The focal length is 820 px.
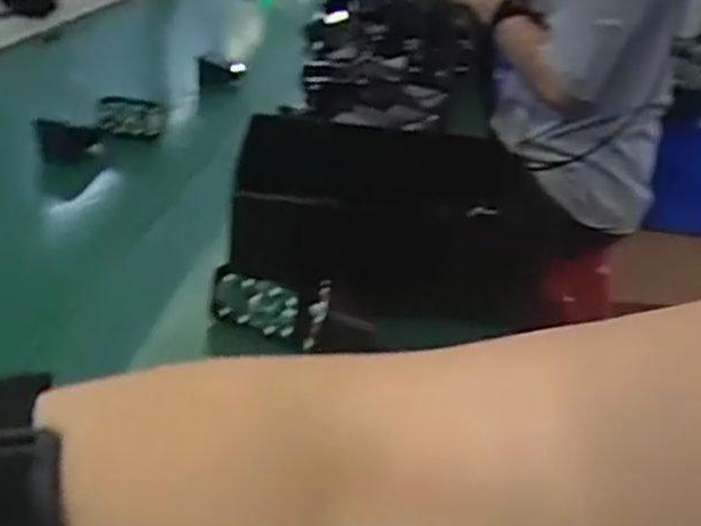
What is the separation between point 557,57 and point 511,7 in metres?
0.107

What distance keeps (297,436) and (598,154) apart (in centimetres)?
100.4

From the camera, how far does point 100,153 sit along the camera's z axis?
83.2 centimetres

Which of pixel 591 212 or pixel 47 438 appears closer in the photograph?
pixel 47 438

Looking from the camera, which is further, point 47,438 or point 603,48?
point 603,48

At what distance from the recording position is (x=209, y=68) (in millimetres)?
1024

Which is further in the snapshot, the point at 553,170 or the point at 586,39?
the point at 553,170

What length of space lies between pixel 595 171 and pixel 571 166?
3.6 cm

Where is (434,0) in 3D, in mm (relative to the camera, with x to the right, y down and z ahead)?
(127, -400, 1242)

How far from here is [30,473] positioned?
0.795 ft

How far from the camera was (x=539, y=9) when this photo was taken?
1.120 metres

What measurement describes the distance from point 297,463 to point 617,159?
3.342 ft

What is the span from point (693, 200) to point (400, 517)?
1.365 meters

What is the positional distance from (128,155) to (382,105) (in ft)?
0.957

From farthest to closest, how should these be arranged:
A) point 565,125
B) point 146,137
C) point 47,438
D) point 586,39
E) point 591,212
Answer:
point 591,212, point 565,125, point 586,39, point 146,137, point 47,438

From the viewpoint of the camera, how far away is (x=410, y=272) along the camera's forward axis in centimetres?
115.3

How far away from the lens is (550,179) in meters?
1.227

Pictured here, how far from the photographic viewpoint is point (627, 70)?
118.7 centimetres

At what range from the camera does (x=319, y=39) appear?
3.936 ft

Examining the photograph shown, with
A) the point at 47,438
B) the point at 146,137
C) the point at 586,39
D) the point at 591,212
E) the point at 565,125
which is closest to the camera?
the point at 47,438

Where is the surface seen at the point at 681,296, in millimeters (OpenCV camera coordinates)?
(692, 70, 1699)

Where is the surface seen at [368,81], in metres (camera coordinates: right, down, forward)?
(0.021, -0.214, 0.964)

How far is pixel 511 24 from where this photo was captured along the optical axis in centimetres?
102.1
